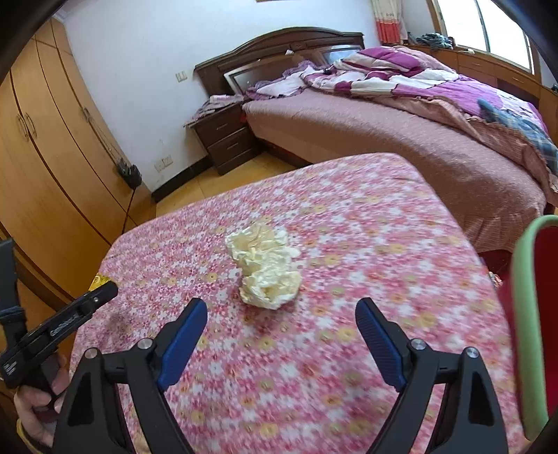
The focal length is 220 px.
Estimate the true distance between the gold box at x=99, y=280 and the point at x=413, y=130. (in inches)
I'd say 32.1 inches.
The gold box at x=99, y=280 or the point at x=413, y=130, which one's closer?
The gold box at x=99, y=280 is nearer.
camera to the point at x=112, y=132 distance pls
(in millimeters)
The point at x=112, y=132 sits about 1250 millimeters away.
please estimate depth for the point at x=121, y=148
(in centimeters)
Somewhere near 137.2 centimeters.
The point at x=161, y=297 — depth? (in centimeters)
About 21.7 centimeters from the camera.
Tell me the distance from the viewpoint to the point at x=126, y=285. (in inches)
10.1 inches.
